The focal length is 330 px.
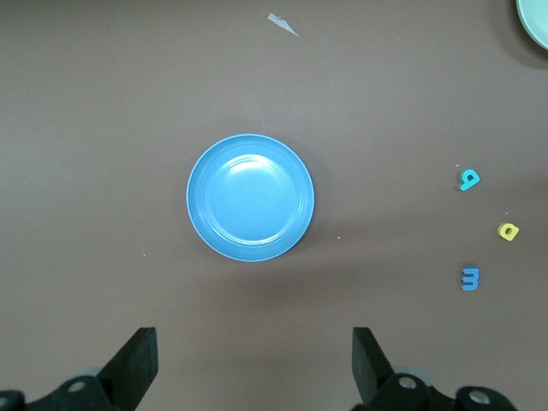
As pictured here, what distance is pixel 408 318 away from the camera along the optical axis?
546mm

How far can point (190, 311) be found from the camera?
1.853ft

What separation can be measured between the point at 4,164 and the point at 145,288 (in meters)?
0.311

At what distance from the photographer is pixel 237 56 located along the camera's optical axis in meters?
0.505

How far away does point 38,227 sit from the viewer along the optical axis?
0.560 meters

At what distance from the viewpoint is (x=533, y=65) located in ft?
1.589

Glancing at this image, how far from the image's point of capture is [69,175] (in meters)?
0.544

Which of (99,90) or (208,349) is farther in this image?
(208,349)

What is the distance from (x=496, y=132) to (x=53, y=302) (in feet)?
2.564

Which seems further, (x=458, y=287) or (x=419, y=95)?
(x=458, y=287)

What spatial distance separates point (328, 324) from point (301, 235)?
16.6 cm

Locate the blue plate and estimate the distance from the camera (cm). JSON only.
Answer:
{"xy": [250, 197], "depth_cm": 52.8}

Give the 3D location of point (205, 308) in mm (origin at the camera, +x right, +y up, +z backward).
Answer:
(-122, -169, -563)

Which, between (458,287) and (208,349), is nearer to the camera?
(458,287)

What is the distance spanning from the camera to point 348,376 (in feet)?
1.856

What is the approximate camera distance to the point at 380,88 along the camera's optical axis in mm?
500

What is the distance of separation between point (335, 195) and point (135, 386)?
1.422ft

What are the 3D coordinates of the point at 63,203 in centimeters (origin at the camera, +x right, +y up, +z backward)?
(-35.7, 1.0, -55.1)
